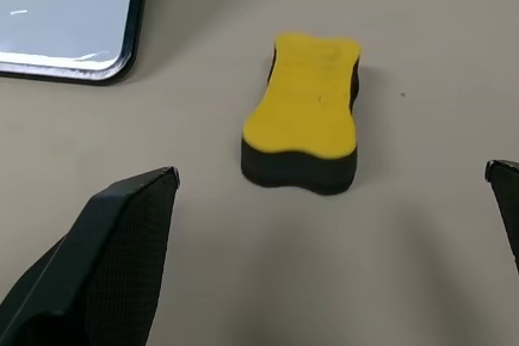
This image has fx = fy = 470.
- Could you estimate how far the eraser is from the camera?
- Its depth is about 0.176 m.
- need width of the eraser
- I'd say 0.035 m.
